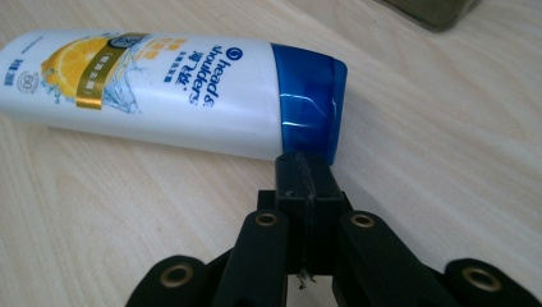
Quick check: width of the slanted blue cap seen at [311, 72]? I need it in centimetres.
2.4 centimetres or so.

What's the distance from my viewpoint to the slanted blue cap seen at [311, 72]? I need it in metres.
0.109 metres, roughly.

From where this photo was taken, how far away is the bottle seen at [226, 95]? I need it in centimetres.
The bottle seen at [226, 95] sits about 11.1 centimetres away.

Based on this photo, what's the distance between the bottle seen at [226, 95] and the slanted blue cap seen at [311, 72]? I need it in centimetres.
Around 3.5 centimetres.

